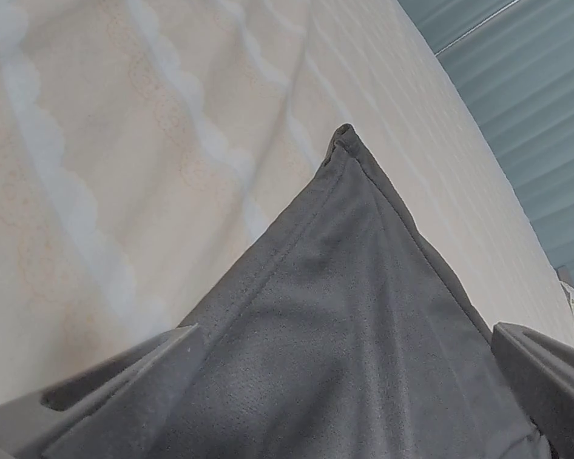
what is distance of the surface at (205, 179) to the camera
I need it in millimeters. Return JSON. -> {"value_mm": 149}
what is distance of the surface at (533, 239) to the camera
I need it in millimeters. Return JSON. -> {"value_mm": 915}
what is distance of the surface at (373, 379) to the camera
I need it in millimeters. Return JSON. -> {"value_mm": 164}
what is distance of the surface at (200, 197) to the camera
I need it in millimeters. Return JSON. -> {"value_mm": 145}
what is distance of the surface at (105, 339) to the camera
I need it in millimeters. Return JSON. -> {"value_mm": 101}
